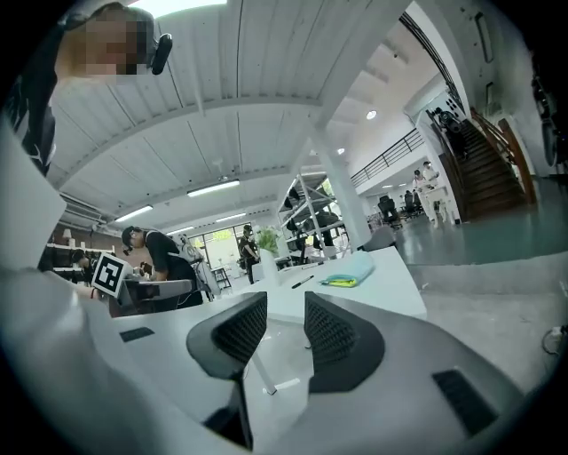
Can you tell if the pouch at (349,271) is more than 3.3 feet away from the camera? no
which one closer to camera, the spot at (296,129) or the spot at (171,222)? spot at (296,129)
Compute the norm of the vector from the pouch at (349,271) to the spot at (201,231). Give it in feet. 18.1
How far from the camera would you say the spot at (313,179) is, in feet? 7.3
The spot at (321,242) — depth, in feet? 5.9
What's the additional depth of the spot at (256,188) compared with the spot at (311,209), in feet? 7.5
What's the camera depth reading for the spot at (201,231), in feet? 15.5
